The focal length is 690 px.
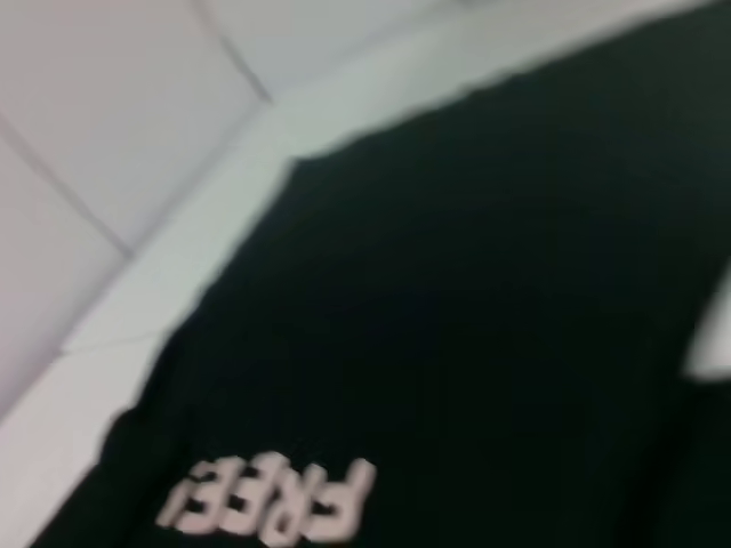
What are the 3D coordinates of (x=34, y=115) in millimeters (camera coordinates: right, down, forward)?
(-440, -207, 911)

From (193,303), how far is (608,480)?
1.738 feet

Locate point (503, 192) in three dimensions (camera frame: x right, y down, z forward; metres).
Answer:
(0.099, -0.063, 0.527)

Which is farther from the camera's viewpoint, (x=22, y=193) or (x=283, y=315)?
(x=22, y=193)

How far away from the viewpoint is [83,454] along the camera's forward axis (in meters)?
0.620

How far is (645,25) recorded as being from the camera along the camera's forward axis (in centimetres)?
59.3

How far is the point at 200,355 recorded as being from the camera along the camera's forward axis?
0.625m

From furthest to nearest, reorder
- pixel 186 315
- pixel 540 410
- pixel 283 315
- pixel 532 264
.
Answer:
pixel 186 315 → pixel 283 315 → pixel 532 264 → pixel 540 410

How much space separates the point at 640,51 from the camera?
56.0cm

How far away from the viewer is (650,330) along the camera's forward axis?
0.341 m

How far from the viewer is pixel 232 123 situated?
1.133m

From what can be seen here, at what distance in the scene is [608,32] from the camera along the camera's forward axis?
0.633m

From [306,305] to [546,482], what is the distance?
1.000ft

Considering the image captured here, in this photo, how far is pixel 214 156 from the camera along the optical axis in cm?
110.5

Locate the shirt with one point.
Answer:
[480, 287]

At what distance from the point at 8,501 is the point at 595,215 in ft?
1.880

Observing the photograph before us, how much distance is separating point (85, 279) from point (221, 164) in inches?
11.26
